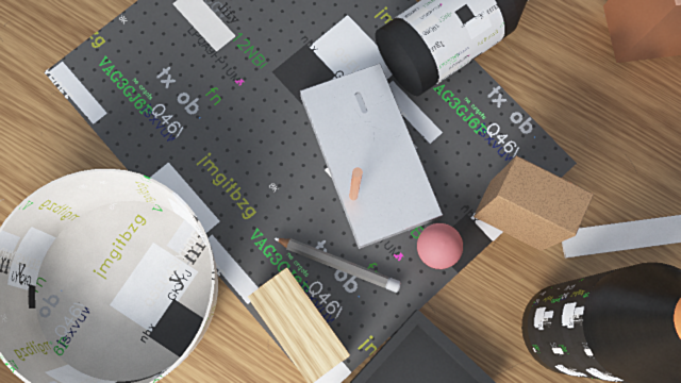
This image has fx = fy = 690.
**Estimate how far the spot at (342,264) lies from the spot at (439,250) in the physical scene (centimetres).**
6.9

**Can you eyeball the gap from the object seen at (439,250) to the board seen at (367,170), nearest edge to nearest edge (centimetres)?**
0.4

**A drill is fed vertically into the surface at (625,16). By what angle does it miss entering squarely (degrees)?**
90

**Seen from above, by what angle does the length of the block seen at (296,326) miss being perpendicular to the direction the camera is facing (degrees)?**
54

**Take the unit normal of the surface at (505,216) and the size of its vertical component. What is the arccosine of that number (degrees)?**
90

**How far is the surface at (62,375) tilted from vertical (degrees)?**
8

